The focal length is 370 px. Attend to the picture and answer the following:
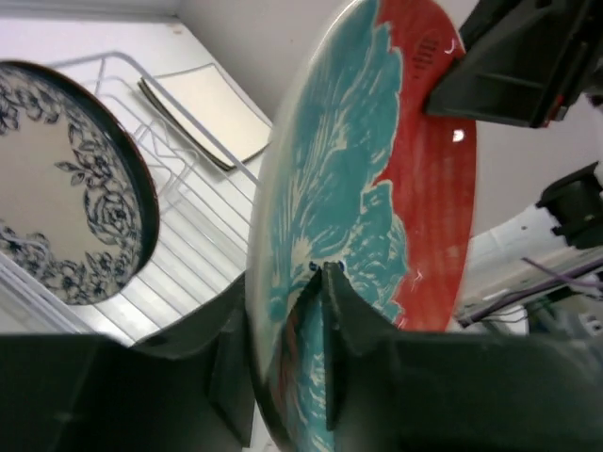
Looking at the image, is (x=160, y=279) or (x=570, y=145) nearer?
(x=160, y=279)

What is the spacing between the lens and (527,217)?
0.521 metres

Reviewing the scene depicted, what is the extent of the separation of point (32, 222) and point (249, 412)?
1.090 feet

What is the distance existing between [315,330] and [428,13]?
0.467 ft

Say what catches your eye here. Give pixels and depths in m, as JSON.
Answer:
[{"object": "white floral plate", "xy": [66, 221], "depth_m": 0.321}]

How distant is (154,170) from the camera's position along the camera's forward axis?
56.4 centimetres

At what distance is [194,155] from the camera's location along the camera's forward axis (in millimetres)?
638

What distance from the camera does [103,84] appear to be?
0.590m

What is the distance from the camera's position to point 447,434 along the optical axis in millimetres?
30

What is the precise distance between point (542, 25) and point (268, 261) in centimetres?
21.0

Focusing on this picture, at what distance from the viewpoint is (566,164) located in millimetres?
739

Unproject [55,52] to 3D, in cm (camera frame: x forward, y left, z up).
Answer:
(56.1, 38.4, 27.6)

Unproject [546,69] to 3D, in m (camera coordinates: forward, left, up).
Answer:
(0.209, -0.139, 0.093)

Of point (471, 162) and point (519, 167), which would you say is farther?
point (519, 167)

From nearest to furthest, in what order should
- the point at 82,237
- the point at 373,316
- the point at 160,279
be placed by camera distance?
1. the point at 373,316
2. the point at 82,237
3. the point at 160,279

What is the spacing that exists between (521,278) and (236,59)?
0.806m

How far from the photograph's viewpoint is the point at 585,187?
489 millimetres

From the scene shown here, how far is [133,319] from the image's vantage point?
1.395 ft
